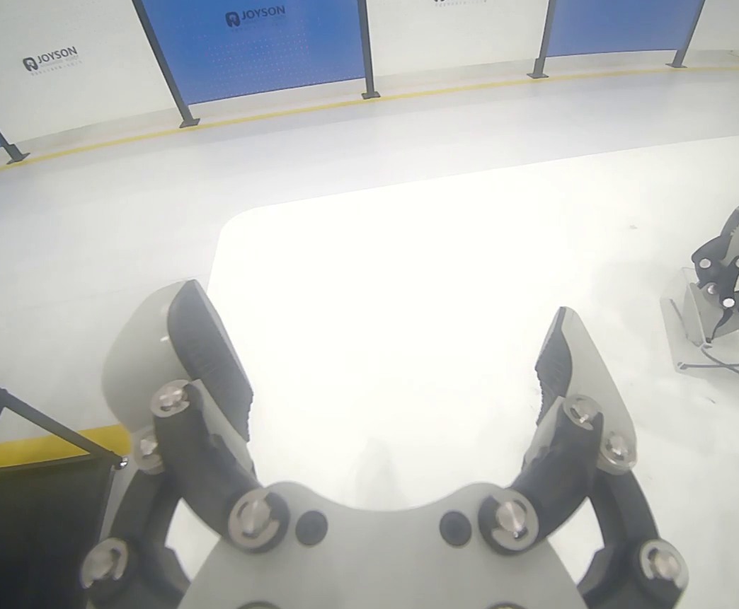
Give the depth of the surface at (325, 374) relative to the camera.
The z-distance from the camera to the surface at (325, 374) is 1.0 feet.
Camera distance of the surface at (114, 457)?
The distance from the camera to the surface at (114, 457) comes out to 3.7 feet.
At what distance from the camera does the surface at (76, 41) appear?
The surface at (76, 41) is at a depth of 7.3 feet.
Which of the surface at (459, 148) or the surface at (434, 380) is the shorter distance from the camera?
Of the surface at (434, 380) and the surface at (459, 148), the one nearer the lens is the surface at (434, 380).
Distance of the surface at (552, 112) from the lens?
Looking through the camera, the surface at (552, 112) is about 7.5 feet away.
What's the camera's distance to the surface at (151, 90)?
The surface at (151, 90) lies at roughly 8.4 feet from the camera.
